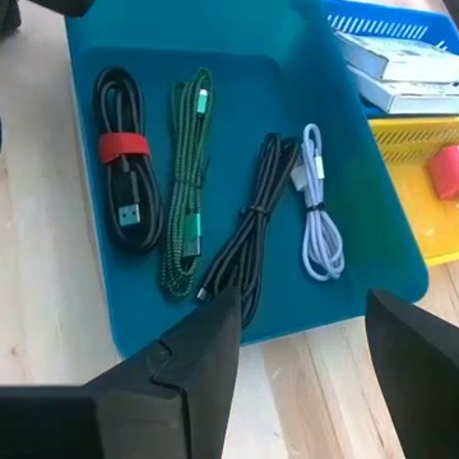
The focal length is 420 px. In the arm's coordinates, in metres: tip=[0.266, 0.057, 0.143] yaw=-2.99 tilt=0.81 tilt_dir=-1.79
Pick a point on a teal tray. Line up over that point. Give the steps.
Teal tray: pixel (262, 40)
Going straight down, the gripper lands at: (186, 356)
Error right in the picture ≈ 0.044 m
Error up in the picture ≈ 0.266 m
Picture right, in the arm's axes = (cos(yaw), sin(yaw)) = (cos(-2.99), sin(-2.99)) = (-0.989, -0.151)
Picture up, in the arm's axes = (-sin(yaw), cos(yaw)) = (0.151, -0.989)
Move = error right * picture right + error up * picture up = 0.044 * (-0.989, -0.151) + 0.266 * (0.151, -0.989) = (-0.003, -0.270) m
Goal = tip + move = (0.266, 0.057) + (-0.003, -0.270) = (0.263, -0.213) m
Length of the move = sqrt((-0.003)^2 + (-0.270)^2) = 0.270 m
Lined up already (within 0.02 m)? 0.270 >= 0.02, so no
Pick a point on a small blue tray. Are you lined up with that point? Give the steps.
Small blue tray: pixel (356, 18)
Going straight down, the gripper lands at: (186, 356)
Error right in the picture ≈ 0.122 m
Error up in the picture ≈ 0.292 m
Picture right, in the arm's axes = (cos(yaw), sin(yaw)) = (cos(-2.99), sin(-2.99)) = (-0.989, -0.151)
Picture up, in the arm's axes = (-sin(yaw), cos(yaw)) = (0.151, -0.989)
Move = error right * picture right + error up * picture up = 0.122 * (-0.989, -0.151) + 0.292 * (0.151, -0.989) = (-0.077, -0.307) m
Goal = tip + move = (0.266, 0.057) + (-0.077, -0.307) = (0.189, -0.250) m
Length of the move = sqrt((-0.077)^2 + (-0.307)^2) = 0.317 m
Lined up (within 0.02 m)? 0.317 >= 0.02, so no
